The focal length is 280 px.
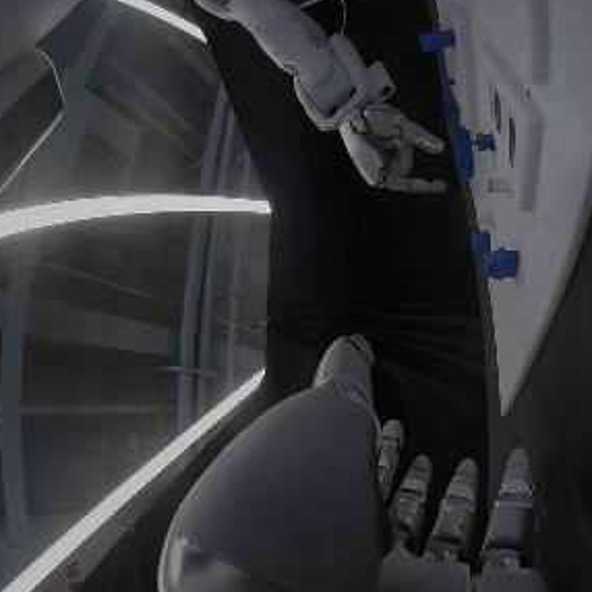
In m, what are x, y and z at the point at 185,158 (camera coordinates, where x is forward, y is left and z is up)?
(2.989, 1.228, 1.258)

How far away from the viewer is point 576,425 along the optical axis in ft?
0.227

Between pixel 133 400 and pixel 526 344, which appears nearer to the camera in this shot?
pixel 526 344

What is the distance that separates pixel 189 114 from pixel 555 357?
369.4 centimetres

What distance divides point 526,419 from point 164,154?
327.8 centimetres

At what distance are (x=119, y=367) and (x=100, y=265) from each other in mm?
660

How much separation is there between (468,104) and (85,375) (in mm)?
2412

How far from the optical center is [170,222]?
259.9 cm

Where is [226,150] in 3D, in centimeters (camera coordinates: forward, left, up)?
(310.6, 78.9, 134.2)

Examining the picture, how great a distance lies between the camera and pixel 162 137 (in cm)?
272.7

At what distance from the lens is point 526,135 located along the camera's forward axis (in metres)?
0.095

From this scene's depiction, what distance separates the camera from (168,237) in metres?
2.565

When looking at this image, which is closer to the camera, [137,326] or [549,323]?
[549,323]

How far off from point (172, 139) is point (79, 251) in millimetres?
1480

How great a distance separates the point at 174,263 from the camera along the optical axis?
2.594m

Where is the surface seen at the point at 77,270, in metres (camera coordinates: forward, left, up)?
(1.822, 1.644, 0.232)

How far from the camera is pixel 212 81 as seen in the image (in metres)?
3.376

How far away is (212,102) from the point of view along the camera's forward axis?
3365 mm

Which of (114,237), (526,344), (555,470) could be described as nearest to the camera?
(555,470)

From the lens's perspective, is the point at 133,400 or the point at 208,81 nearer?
the point at 133,400

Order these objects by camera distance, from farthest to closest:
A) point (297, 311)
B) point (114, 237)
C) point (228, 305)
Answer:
1. point (228, 305)
2. point (114, 237)
3. point (297, 311)

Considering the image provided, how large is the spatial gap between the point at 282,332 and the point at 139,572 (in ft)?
4.018

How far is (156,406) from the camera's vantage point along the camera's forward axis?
2258 millimetres
